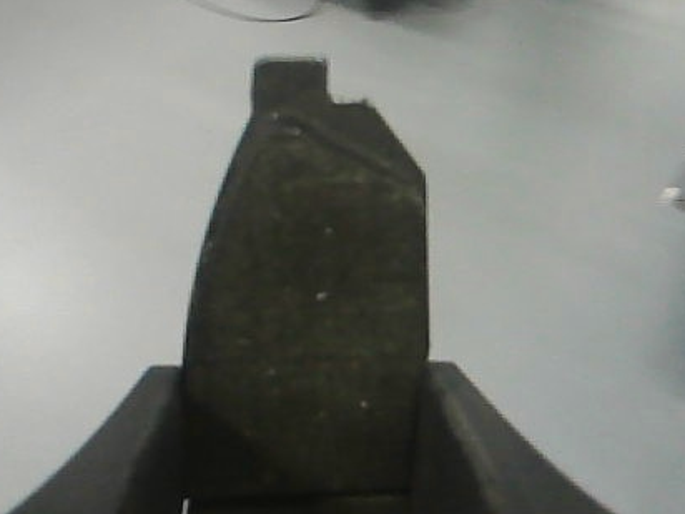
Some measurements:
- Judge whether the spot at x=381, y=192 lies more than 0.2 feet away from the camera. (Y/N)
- Y
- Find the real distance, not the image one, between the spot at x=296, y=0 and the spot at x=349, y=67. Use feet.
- 1.2 feet
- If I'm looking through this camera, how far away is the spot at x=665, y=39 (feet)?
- 7.1 feet from the camera.
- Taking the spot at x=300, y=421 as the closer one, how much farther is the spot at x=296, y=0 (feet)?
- That's about 7.1 feet.
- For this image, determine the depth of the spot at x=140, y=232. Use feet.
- Looks like 5.4 feet.
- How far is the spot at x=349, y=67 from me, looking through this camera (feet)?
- That's 6.7 feet.
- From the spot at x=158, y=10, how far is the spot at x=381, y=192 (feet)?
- 7.6 feet or so.
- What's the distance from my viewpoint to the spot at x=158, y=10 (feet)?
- It's about 7.4 feet away.
